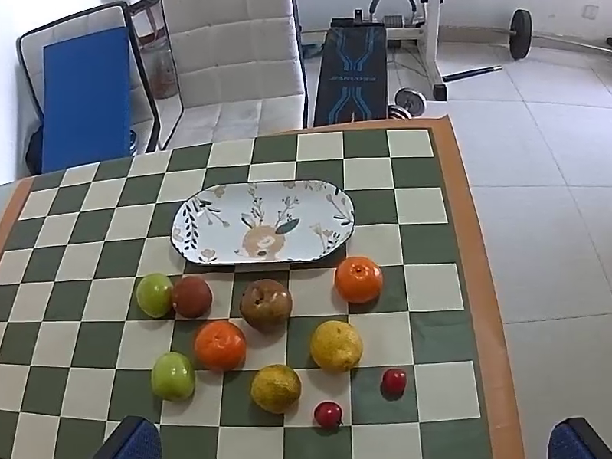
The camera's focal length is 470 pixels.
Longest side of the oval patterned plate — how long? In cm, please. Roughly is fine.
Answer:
Roughly 27 cm.
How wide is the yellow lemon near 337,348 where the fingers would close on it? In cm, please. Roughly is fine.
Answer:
Roughly 6 cm.
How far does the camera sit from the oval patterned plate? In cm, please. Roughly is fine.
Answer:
Roughly 70 cm.
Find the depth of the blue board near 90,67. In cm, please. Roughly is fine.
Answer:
Roughly 111 cm.
